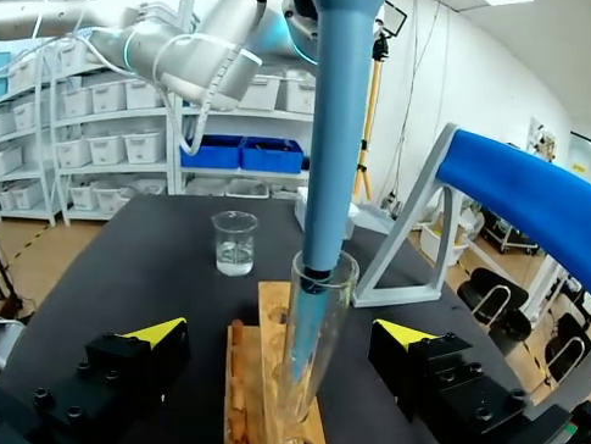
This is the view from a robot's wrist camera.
Input: Say the depth of the racked tube located at [307, 375].
Output: about 3.8 inches
Input: From this vantage point, how far off is point [112, 181]?
Output: about 69.9 inches
Input: How much further away from here is point [285, 251] than point [178, 275]?
Output: about 4.1 inches
Input: For this image, determine the depth of point [319, 278].
Output: about 2.8 inches
Input: please estimate depth for point [469, 136]
Output: about 9.1 inches
Input: i need the depth for point [495, 195]
Output: about 7.3 inches
Input: Estimate the distance from the camera to point [391, 177].
Output: about 99.5 inches
